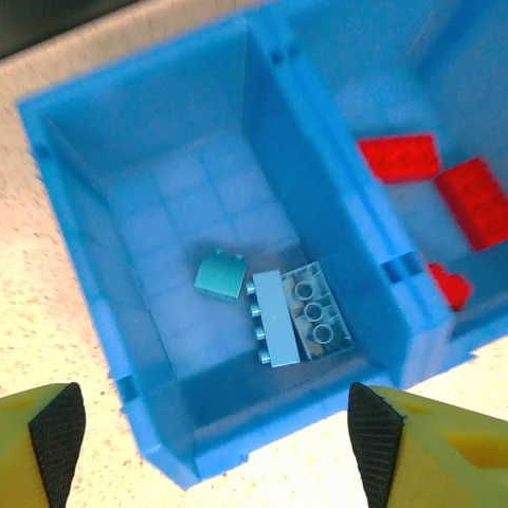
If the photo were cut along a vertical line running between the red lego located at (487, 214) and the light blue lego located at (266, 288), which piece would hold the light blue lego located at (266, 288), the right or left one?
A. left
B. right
A.
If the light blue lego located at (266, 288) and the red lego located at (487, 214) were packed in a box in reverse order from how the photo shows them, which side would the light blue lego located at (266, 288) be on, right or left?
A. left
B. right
B.
